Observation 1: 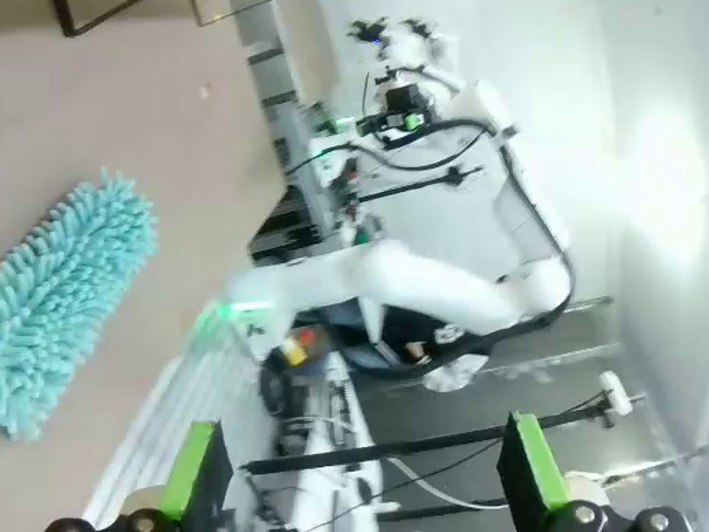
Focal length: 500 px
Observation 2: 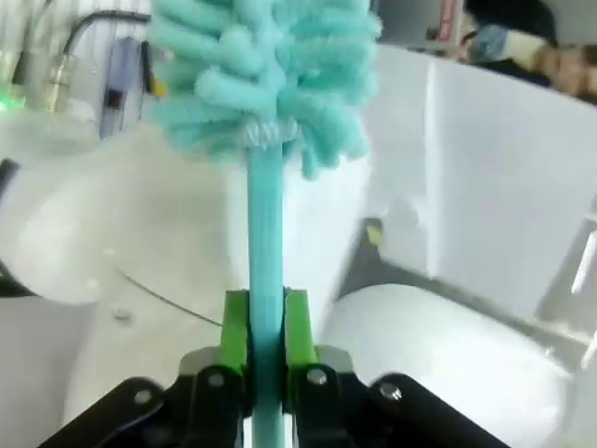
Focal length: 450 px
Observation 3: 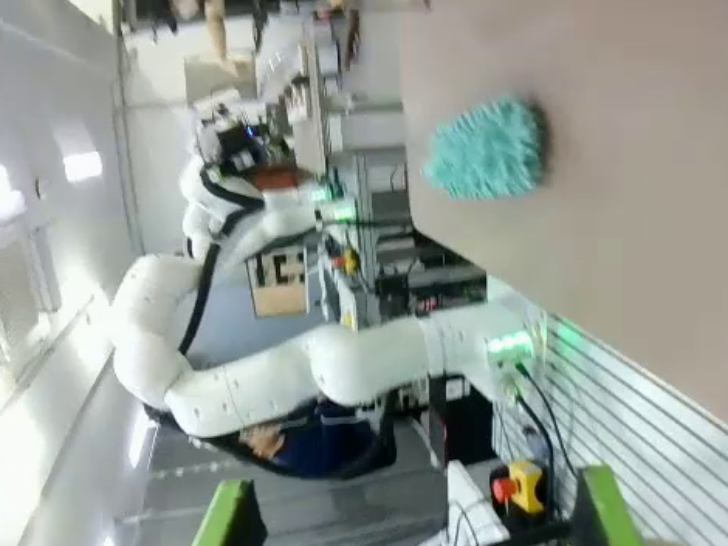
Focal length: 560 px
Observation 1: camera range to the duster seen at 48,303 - 37 centimeters
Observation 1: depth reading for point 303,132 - 203 centimeters
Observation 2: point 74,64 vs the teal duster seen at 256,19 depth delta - 29 centimeters
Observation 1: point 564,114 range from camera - 343 centimeters
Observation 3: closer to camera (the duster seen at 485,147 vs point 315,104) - the duster seen at 485,147
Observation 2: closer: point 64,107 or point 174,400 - point 174,400
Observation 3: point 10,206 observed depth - 270 centimeters
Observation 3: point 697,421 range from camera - 56 centimeters
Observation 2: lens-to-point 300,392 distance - 11 centimeters
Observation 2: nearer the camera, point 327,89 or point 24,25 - point 327,89
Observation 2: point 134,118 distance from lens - 54 centimeters
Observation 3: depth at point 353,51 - 509 centimeters
